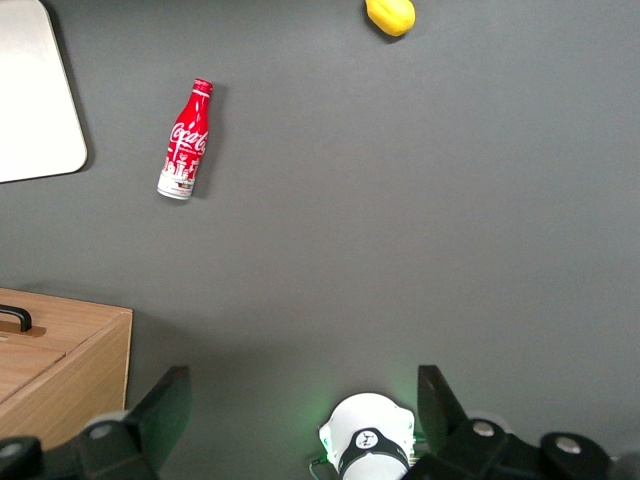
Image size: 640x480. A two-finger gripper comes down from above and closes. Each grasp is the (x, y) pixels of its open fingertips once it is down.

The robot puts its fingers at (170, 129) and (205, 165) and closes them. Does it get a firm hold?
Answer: Yes

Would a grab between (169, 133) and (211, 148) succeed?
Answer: Yes

